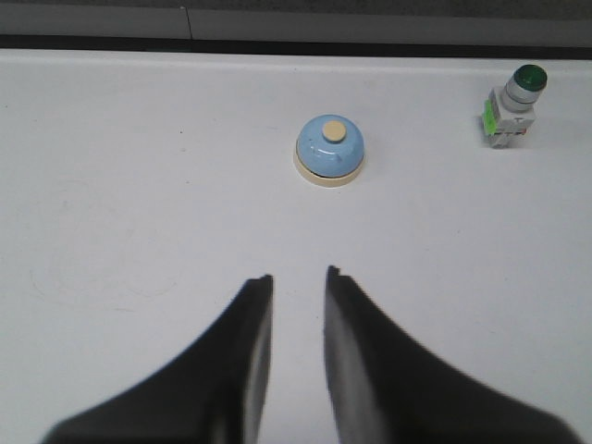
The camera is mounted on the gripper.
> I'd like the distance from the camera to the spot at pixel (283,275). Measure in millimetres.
362
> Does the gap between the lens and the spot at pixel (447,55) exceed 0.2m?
yes
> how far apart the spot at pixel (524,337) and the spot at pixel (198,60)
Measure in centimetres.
38.2
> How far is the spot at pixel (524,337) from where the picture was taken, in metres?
0.349
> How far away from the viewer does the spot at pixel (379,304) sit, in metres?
0.355
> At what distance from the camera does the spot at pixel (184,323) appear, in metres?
0.340
